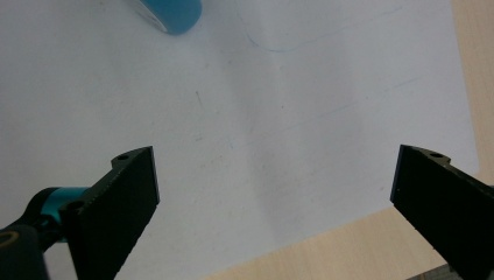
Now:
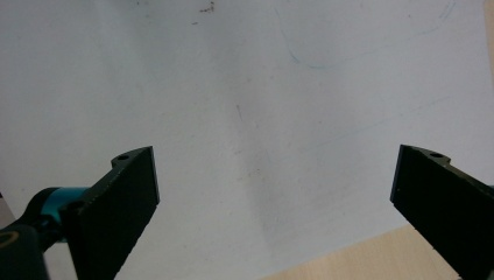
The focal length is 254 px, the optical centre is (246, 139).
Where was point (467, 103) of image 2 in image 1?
[436, 84]
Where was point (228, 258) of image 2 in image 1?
[195, 247]
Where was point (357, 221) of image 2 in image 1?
[326, 208]
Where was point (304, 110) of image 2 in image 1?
[266, 95]
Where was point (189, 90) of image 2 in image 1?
[147, 77]
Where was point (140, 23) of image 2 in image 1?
[94, 11]
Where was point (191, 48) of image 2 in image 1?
[147, 34]
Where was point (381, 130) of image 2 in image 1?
[347, 114]
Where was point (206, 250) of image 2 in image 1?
[172, 239]
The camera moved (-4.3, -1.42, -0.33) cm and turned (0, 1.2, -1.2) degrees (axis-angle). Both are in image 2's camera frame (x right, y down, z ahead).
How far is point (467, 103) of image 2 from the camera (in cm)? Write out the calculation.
In image 1: (436, 84)
Lens distortion: small
With the camera's turn undone = (436, 84) rotated by (0, -1.2, 1.2) degrees = (429, 89)
Disparity in x = 429 - 467 = -38 px
Pixels from centre = 429 - 246 = 183 px
Depth = (focal length * move right - pixels from centre * move ahead) / disparity = (254 * (-4.3) - 183 * (-0.33)) / (-38) = (-1092.2 - (-60.39)) / (-38) = -1031.81 / (-38) = 27.2 cm
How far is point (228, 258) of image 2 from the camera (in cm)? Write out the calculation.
In image 1: (195, 247)
Lens distortion: small
With the camera's turn undone = (195, 247) rotated by (0, -1.2, 1.2) degrees = (187, 246)
Disparity in x = 187 - 228 = -41 px
Pixels from centre = 187 - 246 = -59 px
Depth = (focal length * move right - pixels from centre * move ahead) / disparity = (254 * (-4.3) - (-59) * (-0.33)) / (-41) = (-1092.2 - 19.47) / (-41) = -1111.67 / (-41) = 27.1 cm
